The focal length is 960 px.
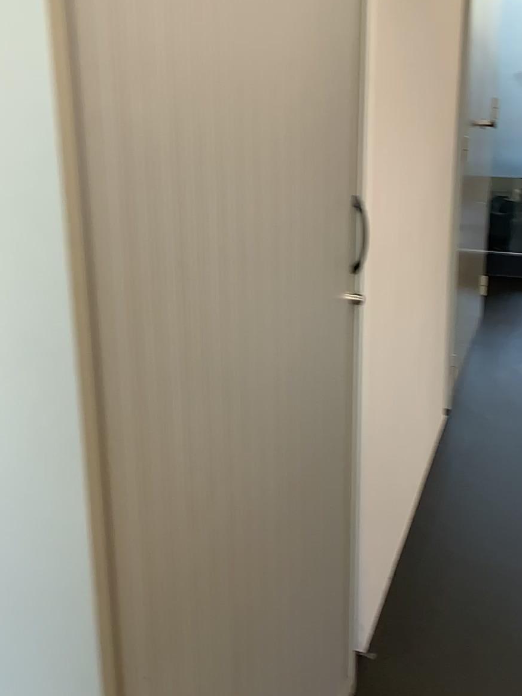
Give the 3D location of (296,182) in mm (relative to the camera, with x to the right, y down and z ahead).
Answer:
(57, -261, 1495)

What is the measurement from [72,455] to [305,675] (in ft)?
3.57

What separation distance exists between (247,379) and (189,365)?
0.68 ft

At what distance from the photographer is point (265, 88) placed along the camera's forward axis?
1330 millimetres

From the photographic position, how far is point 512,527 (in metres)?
2.84

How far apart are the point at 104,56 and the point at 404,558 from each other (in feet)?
6.67

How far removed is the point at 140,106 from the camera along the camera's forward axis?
102 centimetres

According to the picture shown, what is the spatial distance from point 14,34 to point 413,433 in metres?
2.18

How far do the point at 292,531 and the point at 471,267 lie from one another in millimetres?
3001

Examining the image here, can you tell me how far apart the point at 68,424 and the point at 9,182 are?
261mm

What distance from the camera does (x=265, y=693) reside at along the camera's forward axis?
171cm

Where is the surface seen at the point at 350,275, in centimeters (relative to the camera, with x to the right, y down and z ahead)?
(18, -14, 187)

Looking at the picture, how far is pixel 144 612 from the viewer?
3.97 ft

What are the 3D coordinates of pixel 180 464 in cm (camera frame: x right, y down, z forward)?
(-10, 15, 125)

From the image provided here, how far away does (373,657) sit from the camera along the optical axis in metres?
2.34

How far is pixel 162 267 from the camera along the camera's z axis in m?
1.12

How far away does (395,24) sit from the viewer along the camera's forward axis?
2.09 metres

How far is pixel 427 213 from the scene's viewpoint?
2754 mm
